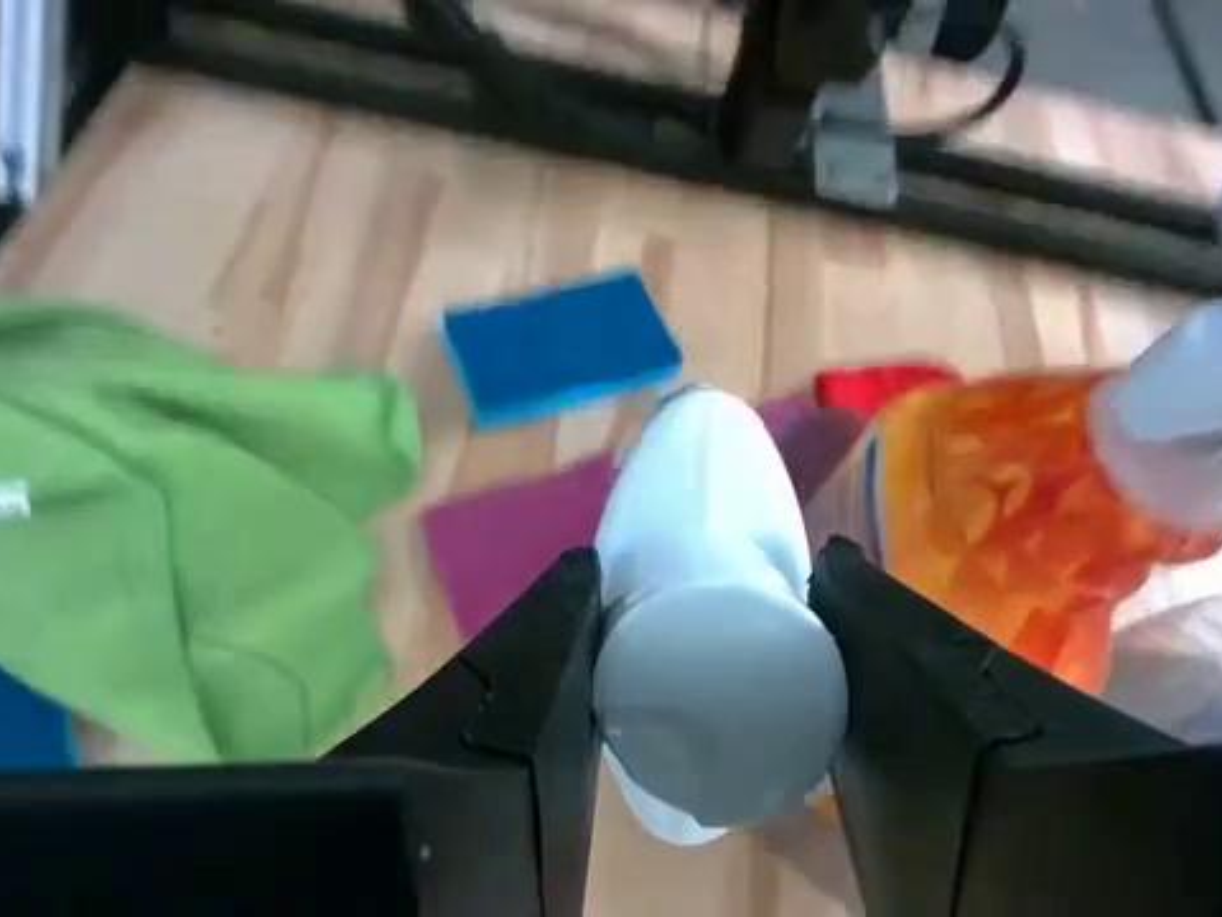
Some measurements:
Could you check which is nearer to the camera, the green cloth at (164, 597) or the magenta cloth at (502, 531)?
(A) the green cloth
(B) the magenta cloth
A
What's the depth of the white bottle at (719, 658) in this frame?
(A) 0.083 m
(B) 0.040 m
A
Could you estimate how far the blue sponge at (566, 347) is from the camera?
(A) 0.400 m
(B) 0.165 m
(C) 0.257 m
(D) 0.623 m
A
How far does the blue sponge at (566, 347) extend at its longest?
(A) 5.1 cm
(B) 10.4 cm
B
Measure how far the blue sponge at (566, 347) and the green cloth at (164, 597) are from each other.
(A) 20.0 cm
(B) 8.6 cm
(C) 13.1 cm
A
